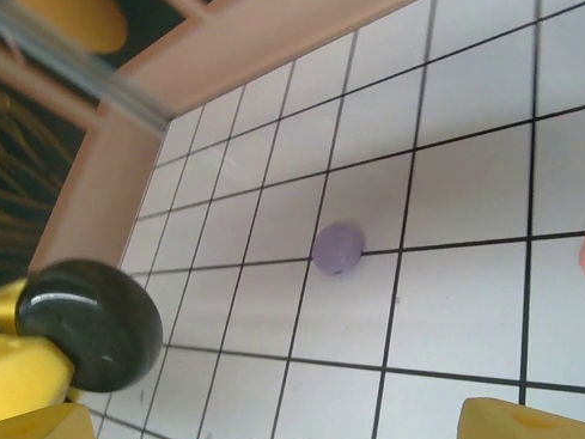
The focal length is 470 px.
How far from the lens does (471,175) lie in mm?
391

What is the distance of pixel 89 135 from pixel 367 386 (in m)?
0.663

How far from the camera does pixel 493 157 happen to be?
0.386 metres

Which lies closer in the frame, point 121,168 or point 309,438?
point 309,438

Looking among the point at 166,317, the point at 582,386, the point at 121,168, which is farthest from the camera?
the point at 121,168

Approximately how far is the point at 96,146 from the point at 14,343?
73.6 centimetres

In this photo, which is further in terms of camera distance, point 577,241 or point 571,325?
point 577,241

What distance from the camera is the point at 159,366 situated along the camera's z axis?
55.4 cm

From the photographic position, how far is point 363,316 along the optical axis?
397 millimetres

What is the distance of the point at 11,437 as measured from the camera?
0.071 meters

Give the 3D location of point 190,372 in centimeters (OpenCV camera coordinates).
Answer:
(-11.4, 17.1, 51.2)

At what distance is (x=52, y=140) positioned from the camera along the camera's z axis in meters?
0.759

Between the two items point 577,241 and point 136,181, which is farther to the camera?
point 136,181

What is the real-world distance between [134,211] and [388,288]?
535mm

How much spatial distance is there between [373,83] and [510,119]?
17.2 cm

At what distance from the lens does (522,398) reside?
29.4 centimetres

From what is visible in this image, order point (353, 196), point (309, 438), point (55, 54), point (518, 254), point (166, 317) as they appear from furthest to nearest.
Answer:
point (55, 54)
point (166, 317)
point (353, 196)
point (309, 438)
point (518, 254)

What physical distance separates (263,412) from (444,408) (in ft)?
0.559

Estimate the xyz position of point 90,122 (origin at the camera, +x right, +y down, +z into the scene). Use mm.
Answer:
(-352, -168, 812)

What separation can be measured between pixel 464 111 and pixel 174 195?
17.69 inches

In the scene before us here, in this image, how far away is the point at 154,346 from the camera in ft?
0.495

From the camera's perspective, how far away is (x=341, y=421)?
0.365 meters

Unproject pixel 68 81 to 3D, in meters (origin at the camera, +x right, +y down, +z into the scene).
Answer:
(-0.380, -0.233, 0.793)
